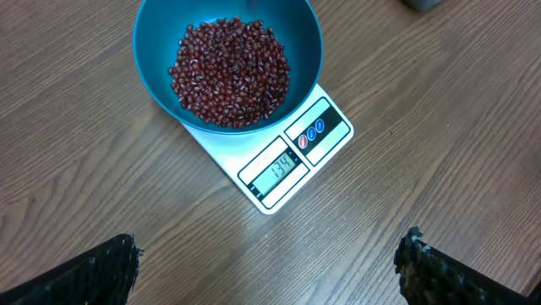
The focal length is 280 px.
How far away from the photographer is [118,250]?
85 millimetres

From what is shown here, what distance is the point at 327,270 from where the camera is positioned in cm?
32.3

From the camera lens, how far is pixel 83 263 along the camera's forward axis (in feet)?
0.230

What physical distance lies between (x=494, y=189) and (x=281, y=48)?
1.119ft

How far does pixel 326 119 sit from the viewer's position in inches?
13.01

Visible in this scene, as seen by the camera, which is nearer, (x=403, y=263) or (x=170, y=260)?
(x=403, y=263)

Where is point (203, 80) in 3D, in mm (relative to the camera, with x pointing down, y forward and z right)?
(-75, 281, -71)

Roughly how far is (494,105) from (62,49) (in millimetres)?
572

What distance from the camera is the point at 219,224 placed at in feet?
1.030

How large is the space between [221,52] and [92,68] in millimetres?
163

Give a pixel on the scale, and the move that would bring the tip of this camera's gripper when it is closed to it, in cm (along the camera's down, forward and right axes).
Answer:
(221, 157), offset (-2.9, 21.0, -5.5)

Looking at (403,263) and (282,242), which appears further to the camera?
(282,242)

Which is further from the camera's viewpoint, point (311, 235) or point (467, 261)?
point (467, 261)

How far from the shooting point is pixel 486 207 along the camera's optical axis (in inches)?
14.27

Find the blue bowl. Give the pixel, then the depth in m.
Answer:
(156, 42), 0.263 m

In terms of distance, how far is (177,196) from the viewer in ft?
1.027

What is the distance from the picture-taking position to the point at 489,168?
0.371 metres

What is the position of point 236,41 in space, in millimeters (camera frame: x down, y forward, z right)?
(-119, 295, -39)

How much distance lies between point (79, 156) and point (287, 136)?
0.236 metres

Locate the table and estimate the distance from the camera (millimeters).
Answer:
(439, 169), 361 millimeters
